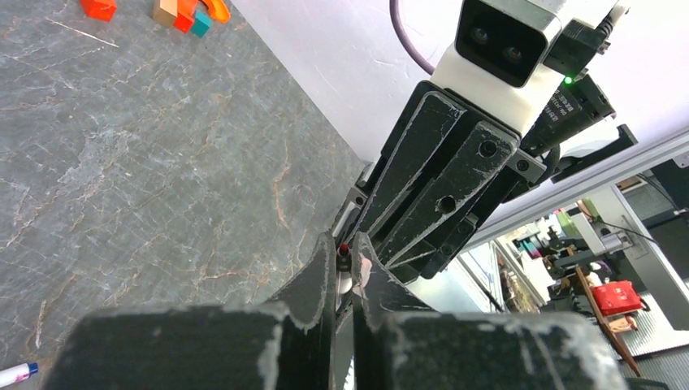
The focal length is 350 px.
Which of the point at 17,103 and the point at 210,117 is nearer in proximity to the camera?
the point at 17,103

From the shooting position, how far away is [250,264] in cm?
41.8

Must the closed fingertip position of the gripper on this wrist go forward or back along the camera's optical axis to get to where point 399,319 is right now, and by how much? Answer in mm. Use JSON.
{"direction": "back", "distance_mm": 116}

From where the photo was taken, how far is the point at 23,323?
244 millimetres

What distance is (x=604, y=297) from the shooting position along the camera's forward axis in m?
2.816

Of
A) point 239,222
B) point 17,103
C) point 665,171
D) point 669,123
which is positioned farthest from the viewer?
point 665,171

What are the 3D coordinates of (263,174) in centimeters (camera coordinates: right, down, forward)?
(-12.7, -3.2, 51.6)

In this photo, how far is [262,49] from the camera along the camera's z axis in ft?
2.293

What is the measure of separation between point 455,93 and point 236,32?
60.6 cm

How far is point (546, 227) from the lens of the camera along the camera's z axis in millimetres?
1279

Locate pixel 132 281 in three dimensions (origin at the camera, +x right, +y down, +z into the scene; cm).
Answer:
(-19.3, 7.6, 30.9)

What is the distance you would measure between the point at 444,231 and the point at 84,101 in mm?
384

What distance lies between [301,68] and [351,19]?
14.6 centimetres

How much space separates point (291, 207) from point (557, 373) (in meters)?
0.507

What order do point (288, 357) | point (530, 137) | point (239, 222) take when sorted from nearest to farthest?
point (288, 357) → point (530, 137) → point (239, 222)

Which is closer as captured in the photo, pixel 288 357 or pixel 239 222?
pixel 288 357

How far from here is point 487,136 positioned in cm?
16.3

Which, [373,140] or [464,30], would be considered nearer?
[464,30]

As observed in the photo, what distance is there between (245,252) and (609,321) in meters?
3.360

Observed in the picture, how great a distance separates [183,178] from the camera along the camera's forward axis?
405mm

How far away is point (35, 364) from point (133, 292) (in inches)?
3.16

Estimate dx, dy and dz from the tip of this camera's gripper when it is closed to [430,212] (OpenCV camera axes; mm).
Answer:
(41, -11, 21)

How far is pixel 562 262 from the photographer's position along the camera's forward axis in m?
1.303

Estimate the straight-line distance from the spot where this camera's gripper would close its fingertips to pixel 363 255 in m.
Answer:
0.038

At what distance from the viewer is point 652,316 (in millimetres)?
2793

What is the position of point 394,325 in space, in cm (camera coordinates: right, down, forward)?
(0.4, 1.2, 3.3)

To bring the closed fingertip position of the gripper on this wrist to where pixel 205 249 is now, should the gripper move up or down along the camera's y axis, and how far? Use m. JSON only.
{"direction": "down", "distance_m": 0.039}
